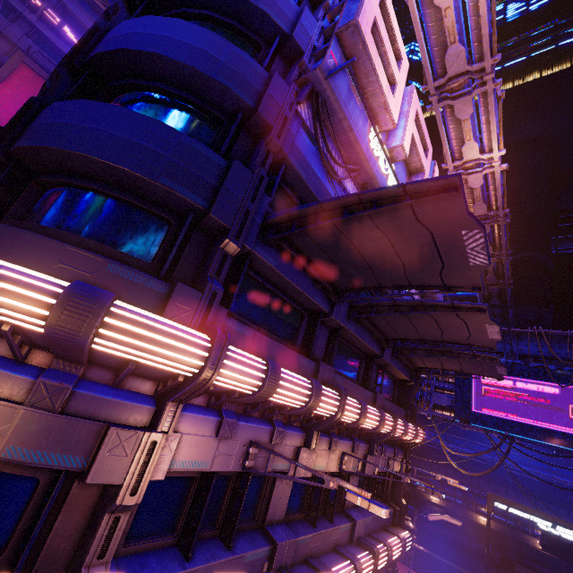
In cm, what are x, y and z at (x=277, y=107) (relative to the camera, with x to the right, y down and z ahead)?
(-21, -448, 718)

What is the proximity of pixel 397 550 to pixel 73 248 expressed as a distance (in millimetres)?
16102

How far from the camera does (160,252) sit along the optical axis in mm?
5688

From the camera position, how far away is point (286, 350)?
7.81 m

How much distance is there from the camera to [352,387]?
10797mm

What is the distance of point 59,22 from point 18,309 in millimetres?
41436

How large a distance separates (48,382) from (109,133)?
446cm

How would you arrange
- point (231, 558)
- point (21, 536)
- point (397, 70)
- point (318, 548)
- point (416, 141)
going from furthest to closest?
1. point (416, 141)
2. point (397, 70)
3. point (318, 548)
4. point (231, 558)
5. point (21, 536)

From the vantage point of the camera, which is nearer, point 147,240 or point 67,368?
point 67,368

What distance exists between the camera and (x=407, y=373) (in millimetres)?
16031

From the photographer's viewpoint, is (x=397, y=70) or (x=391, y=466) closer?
(x=397, y=70)

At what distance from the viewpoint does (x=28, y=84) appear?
21.6m

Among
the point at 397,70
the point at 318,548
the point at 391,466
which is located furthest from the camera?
the point at 391,466

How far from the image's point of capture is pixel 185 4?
7793mm

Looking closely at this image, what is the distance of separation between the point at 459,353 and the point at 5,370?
46.6 ft

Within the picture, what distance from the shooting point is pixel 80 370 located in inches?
176

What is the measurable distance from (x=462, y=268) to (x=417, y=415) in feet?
175

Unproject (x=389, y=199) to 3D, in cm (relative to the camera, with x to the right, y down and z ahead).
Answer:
(189, -161, 527)

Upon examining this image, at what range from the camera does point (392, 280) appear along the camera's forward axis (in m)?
8.15

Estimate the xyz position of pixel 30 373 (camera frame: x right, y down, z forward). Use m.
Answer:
(-3.76, 1.28, 4.21)

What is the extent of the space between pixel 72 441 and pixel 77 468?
38 cm

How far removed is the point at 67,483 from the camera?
4.42 meters

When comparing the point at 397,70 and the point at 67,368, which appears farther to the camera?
the point at 397,70
